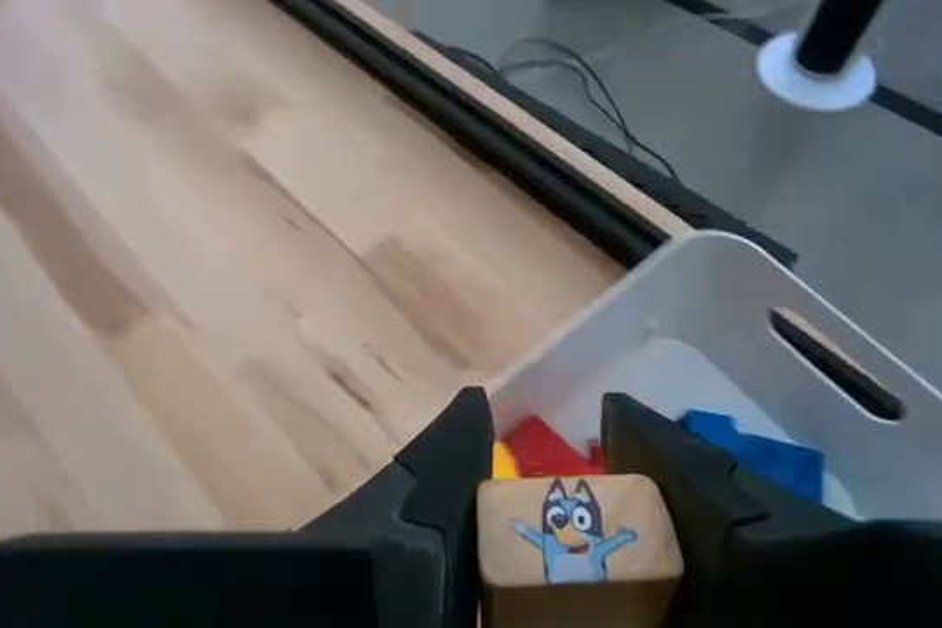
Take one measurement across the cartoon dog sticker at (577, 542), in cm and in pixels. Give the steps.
Actual size ≈ 1.1 cm
Edges: (543, 508), (606, 571)
Size in the image = √((606 - 543)² + (571 - 508)²) = 89 px
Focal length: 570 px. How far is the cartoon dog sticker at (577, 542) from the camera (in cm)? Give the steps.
Distance = focal length × actual size / size in the image = 570 × 1.1 / 89 = 7.0 cm
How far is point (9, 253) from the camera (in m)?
0.325
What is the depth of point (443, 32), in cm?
168.6
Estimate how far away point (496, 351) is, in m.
0.285
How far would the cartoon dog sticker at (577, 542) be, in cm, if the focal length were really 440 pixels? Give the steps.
Distance = focal length × actual size / size in the image = 440 × 1.1 / 89 = 5.4 cm
